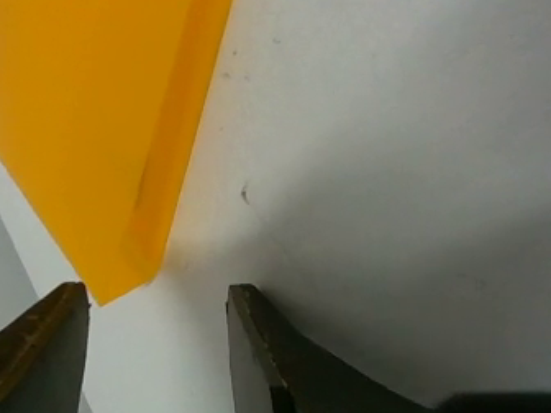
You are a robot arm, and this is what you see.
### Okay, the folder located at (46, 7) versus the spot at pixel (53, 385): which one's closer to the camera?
spot at pixel (53, 385)

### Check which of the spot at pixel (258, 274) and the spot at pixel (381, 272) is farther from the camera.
spot at pixel (258, 274)

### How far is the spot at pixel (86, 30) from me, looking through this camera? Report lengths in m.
0.157

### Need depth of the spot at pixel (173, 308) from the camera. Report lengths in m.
0.182

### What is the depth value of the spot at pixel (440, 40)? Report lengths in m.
0.093

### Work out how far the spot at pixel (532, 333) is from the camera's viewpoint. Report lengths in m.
0.097

